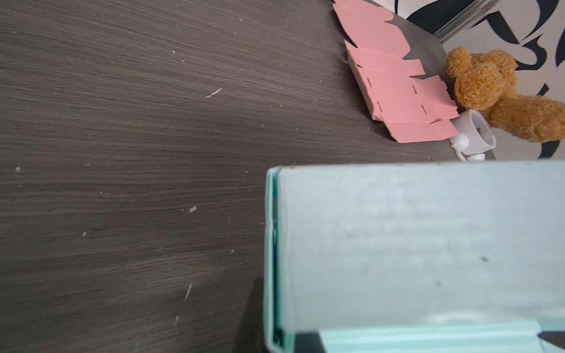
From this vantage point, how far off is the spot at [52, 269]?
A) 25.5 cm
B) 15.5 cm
B
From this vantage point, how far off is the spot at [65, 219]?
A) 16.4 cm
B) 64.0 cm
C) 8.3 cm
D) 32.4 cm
A
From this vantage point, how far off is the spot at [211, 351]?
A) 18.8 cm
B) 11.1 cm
A
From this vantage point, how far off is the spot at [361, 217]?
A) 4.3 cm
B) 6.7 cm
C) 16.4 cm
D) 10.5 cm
B
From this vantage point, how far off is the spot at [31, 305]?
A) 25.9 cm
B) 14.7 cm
B
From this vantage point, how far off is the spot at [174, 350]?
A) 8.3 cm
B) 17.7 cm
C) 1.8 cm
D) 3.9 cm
B
